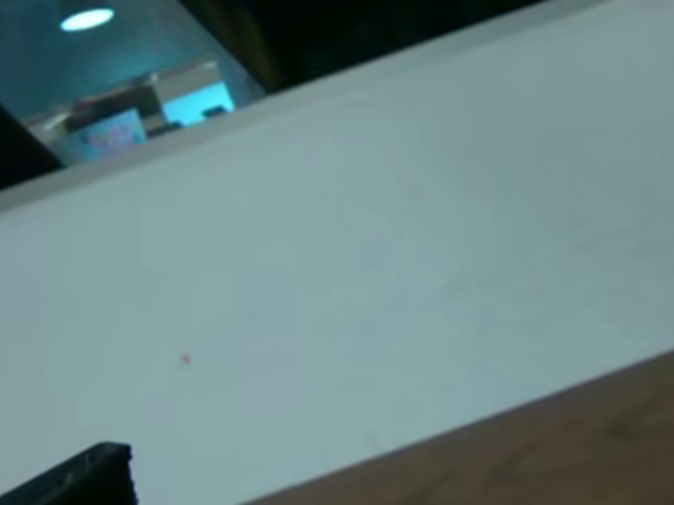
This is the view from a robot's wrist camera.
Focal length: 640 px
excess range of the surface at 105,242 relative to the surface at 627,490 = 17 centimeters
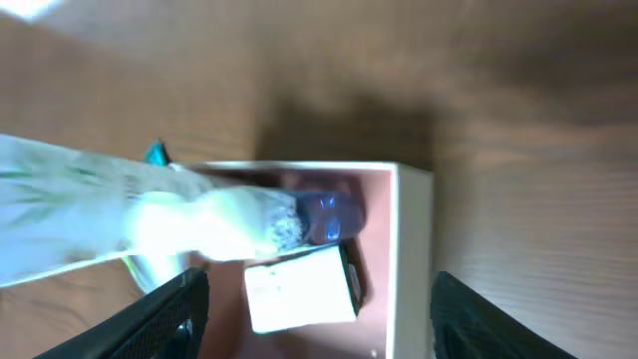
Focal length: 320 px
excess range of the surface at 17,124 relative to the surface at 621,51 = 51 centimeters
